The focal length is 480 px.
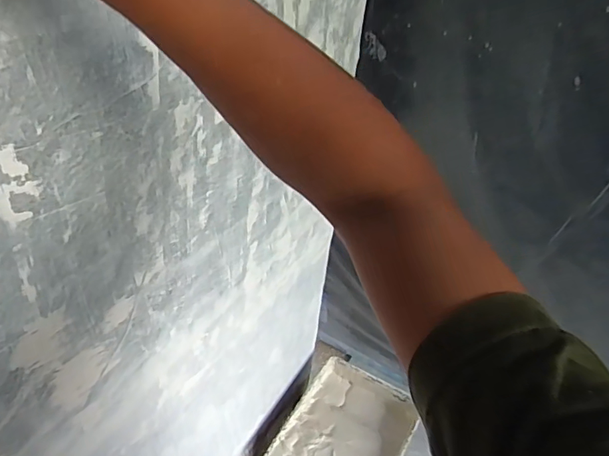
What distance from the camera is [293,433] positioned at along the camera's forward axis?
1148 millimetres

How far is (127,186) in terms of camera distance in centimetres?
47.1

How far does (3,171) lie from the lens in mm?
346

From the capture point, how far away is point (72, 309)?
459 millimetres

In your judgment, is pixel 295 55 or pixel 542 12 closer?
pixel 295 55

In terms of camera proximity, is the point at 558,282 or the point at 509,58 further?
the point at 558,282

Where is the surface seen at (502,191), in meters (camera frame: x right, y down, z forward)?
(0.357, -0.063, 0.919)

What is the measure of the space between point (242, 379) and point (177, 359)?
29.9cm

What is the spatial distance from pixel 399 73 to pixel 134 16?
715 mm

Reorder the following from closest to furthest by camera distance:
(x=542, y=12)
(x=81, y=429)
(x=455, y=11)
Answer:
(x=81, y=429)
(x=542, y=12)
(x=455, y=11)

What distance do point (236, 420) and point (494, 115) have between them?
78.5cm

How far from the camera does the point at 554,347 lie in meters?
0.231

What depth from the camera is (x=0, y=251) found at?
36.5 centimetres

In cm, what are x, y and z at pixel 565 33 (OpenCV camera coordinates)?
(34.6, -25.9, 69.9)

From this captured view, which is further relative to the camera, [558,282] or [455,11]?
[558,282]

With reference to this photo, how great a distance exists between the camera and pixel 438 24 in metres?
0.803

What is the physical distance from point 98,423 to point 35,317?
222 mm

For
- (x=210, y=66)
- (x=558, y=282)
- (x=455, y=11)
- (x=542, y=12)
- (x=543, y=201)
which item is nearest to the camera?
(x=210, y=66)

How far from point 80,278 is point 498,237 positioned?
81.2 cm

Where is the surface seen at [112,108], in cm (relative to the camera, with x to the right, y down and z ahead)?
(-17.5, -10.8, 41.9)

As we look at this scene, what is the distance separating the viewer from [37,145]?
365 millimetres

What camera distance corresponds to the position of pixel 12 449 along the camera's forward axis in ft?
1.478
